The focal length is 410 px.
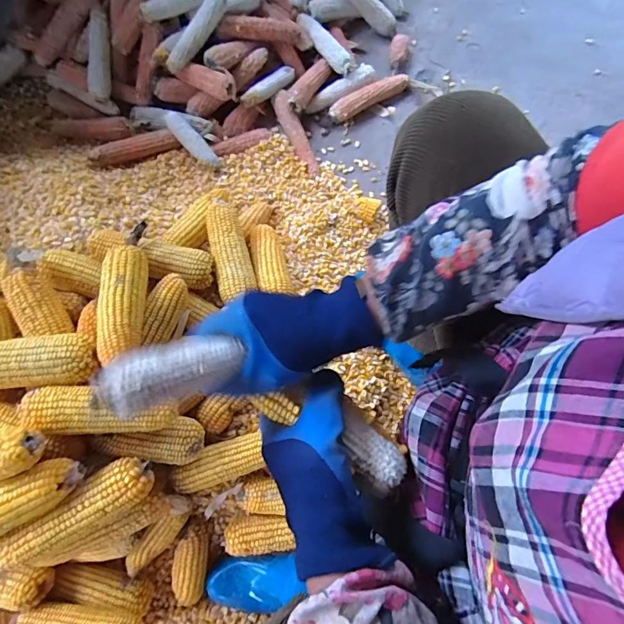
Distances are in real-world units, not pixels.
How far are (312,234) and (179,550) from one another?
572mm

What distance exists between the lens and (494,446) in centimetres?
17.8

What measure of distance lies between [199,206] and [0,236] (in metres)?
0.35

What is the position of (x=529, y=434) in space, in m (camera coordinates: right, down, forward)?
(0.085, 0.048, 0.162)

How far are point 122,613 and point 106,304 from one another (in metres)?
0.43

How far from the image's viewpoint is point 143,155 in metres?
0.85

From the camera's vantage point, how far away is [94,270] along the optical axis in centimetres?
64.1

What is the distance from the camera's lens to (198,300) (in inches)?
26.11

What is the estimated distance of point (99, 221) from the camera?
27.48 inches

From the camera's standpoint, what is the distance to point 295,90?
0.89m

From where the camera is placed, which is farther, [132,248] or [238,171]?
[238,171]

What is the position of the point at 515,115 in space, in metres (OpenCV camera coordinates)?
(0.194, -0.188, 0.394)

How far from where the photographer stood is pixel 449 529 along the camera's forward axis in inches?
12.62

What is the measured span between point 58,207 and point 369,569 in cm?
73.5

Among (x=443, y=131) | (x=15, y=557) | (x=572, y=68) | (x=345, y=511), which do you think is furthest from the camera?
(x=572, y=68)

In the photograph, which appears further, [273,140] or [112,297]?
[273,140]

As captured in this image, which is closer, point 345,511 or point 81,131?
point 345,511

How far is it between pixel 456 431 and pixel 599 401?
0.21 metres

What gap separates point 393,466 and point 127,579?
52.6 centimetres

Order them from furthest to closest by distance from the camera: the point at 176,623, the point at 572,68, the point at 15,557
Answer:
1. the point at 572,68
2. the point at 176,623
3. the point at 15,557

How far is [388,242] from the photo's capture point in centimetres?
37.7

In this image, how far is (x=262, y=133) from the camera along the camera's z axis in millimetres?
888

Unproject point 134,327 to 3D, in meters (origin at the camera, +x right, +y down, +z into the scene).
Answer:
(-0.234, 0.021, 0.546)
